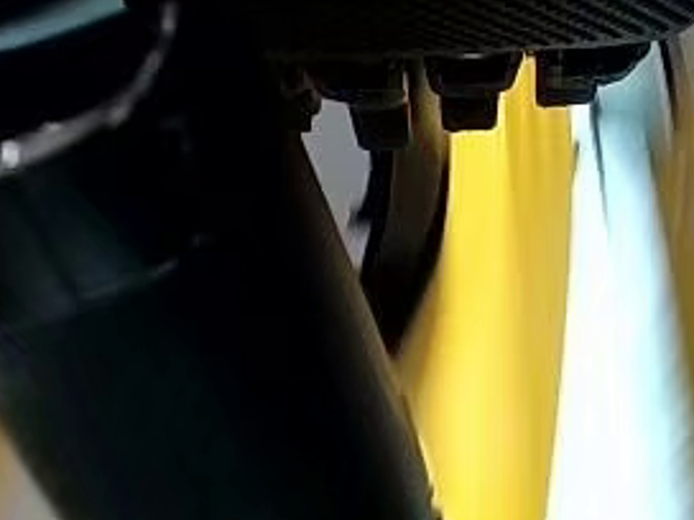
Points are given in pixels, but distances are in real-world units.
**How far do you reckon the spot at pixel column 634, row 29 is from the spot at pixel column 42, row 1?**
5.1 centimetres.

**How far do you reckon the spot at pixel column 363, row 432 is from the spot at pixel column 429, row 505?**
1.6 centimetres.

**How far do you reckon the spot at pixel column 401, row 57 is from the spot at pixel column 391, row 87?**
2.5 centimetres.

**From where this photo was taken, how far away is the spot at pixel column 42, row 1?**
5.1 centimetres.

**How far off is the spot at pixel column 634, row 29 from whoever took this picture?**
7.3 centimetres.

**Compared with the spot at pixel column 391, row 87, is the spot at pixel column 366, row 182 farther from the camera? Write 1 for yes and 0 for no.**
1

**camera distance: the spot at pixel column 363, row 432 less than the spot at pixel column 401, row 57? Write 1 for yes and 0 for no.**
1

